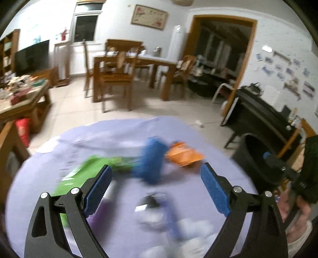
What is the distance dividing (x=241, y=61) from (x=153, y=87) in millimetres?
4008

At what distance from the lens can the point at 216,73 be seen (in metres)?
3.301

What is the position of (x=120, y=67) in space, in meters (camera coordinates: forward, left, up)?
(1.307, 0.443, 0.797)

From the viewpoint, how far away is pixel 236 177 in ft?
0.778

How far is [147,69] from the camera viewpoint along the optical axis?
3.000 metres

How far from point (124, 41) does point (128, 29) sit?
213.0cm

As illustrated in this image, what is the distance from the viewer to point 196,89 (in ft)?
9.971

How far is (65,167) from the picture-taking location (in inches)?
7.07

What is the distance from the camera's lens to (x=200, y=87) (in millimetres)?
2915

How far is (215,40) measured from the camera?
323.3cm

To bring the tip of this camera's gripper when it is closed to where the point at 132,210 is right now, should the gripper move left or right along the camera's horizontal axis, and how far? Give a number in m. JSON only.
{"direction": "left", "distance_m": 0.037}

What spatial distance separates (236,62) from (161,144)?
18.098 ft

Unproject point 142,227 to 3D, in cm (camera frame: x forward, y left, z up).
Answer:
(14.1, 2.1, -14.1)

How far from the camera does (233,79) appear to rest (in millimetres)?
3613

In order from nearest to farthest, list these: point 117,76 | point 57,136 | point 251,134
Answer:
point 57,136 < point 251,134 < point 117,76

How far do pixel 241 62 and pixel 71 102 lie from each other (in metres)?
5.665

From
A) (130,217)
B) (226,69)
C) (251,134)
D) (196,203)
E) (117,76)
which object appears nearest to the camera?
(130,217)

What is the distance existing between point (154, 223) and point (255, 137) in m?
0.538

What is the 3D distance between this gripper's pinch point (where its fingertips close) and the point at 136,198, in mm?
93

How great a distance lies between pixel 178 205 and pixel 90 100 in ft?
6.644

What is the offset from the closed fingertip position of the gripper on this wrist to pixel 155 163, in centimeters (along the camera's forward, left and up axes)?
(6.3, 0.3, -1.4)

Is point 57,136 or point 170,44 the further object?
point 170,44

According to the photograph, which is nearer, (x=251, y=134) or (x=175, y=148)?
(x=175, y=148)

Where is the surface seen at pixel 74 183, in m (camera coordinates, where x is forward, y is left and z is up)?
(0.143, 0.124, -0.077)

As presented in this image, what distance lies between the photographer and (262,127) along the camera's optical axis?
136.8 centimetres

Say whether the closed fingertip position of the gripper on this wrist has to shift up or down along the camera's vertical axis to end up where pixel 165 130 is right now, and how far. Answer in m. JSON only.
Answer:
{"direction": "up", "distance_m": 0.040}

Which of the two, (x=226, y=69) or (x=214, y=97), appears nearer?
(x=214, y=97)
